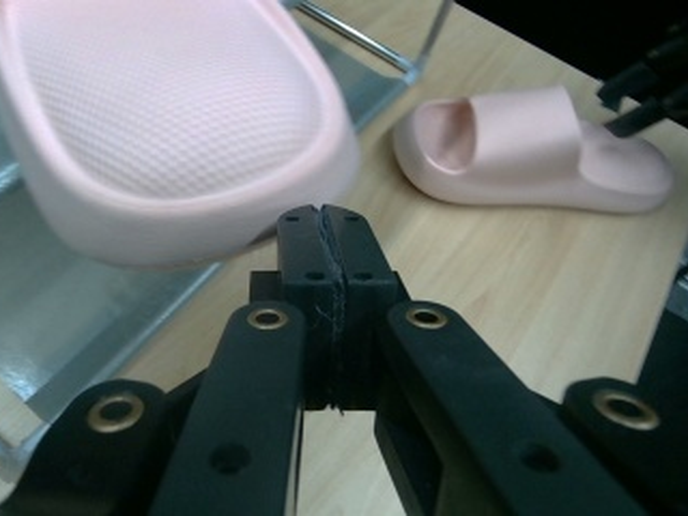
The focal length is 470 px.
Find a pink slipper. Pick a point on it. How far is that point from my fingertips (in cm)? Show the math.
Where the fingertips would meet: pixel (306, 238), depth ≈ 10.8 cm
Pink slipper: pixel (489, 149), depth ≈ 36.2 cm
Forward = object depth - fingertip depth = 36.2 - 10.8 = 25.4 cm
Right of the fingertips ≈ 15.3 cm
Down from the fingertips ≈ -8.0 cm
Straight-line distance = sqrt(forward^2 + right^2 + down^2) = sqrt(25.4^2 + 15.3^2 + (-8.0)^2) = 30.7 cm
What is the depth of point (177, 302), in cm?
32.5
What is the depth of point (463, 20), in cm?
54.5
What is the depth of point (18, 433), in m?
0.274
